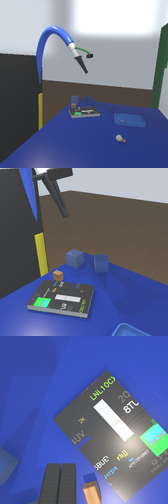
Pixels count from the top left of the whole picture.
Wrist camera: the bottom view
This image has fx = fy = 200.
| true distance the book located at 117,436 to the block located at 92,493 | 10.7 centimeters |
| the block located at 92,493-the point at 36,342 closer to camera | The block located at 92,493 |
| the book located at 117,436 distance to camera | 35.3 centimeters |
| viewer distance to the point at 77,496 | 37.9 centimeters |
